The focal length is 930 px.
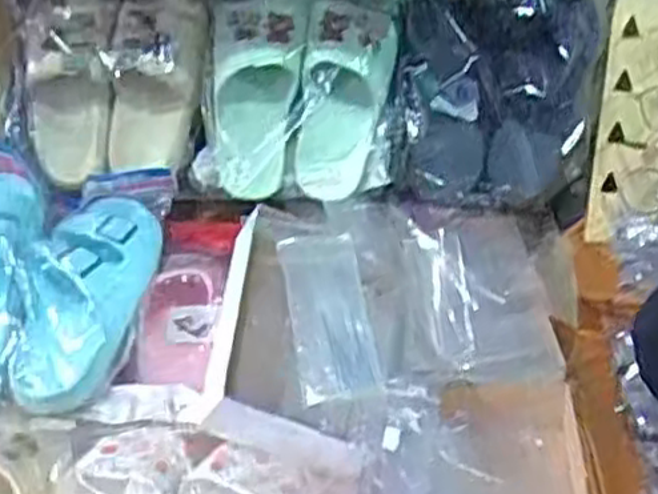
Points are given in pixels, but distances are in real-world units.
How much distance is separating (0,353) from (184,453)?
19.4 centimetres

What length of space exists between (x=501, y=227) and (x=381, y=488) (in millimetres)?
348

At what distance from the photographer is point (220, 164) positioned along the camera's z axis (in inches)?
38.03

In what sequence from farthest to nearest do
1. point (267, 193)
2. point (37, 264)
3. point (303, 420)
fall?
1. point (267, 193)
2. point (37, 264)
3. point (303, 420)

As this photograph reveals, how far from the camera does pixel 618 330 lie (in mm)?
977

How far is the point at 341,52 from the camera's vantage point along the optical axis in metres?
0.94

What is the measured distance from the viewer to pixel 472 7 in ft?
3.00

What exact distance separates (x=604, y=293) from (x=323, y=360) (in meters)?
0.36

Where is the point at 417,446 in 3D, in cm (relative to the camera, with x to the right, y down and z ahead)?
(7.5, 17.0, 79.1)

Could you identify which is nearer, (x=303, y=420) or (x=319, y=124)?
(x=303, y=420)

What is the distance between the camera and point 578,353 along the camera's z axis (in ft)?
3.12

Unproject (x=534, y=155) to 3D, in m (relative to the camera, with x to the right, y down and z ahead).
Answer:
(0.212, -0.095, 0.962)

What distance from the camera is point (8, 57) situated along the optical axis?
3.080ft

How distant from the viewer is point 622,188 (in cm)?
100.2

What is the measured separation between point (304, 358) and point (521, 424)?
0.21 metres

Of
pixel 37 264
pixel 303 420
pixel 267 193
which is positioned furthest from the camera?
pixel 267 193

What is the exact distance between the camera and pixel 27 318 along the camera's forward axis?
0.86m

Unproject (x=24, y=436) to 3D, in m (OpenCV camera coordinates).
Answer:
(-0.266, 0.165, 0.802)

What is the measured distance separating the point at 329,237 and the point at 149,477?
28.9cm

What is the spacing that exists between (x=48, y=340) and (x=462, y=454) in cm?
39.2

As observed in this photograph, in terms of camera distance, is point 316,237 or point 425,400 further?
point 316,237

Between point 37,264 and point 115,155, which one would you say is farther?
point 115,155

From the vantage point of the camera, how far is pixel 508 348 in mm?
884
